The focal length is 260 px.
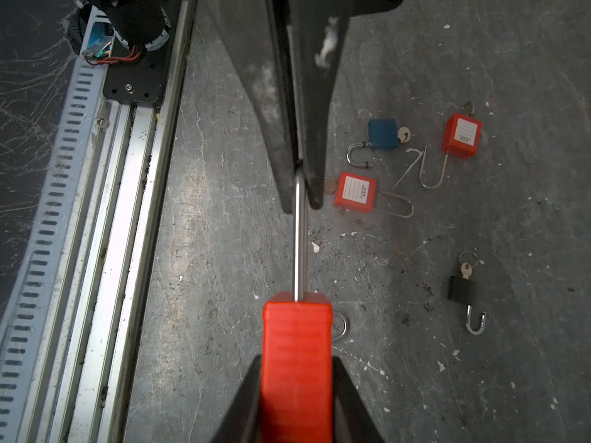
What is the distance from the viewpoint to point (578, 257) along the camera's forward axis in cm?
34.3

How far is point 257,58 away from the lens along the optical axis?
0.234 feet

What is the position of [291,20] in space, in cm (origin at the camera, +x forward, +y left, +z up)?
(6.6, 0.1, 4.8)

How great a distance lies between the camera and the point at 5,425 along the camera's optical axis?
0.271 metres

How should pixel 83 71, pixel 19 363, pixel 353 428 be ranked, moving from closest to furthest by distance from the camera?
pixel 353 428 → pixel 19 363 → pixel 83 71

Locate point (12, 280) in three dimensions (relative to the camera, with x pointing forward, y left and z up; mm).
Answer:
(293, 316, -62)

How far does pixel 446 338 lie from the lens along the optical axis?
315 millimetres

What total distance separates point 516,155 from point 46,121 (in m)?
0.623

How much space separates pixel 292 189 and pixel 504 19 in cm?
53.9

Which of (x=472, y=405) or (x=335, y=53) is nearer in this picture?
(x=335, y=53)

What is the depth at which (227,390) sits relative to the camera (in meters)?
0.291

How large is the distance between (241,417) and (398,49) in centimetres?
45.7

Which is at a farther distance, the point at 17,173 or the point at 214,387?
the point at 17,173

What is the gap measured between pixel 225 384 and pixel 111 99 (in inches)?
13.91

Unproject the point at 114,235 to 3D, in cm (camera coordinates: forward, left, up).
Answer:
(31.1, 21.4, -1.5)

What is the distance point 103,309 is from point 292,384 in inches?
12.44

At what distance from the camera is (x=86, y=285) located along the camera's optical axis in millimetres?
299

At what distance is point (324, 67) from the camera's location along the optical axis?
0.239ft

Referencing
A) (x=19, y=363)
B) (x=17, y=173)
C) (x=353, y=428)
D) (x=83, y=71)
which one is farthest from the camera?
(x=83, y=71)

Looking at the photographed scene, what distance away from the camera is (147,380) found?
288 mm

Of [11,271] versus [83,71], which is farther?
[83,71]

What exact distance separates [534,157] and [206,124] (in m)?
0.456

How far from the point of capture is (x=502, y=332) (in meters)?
0.321
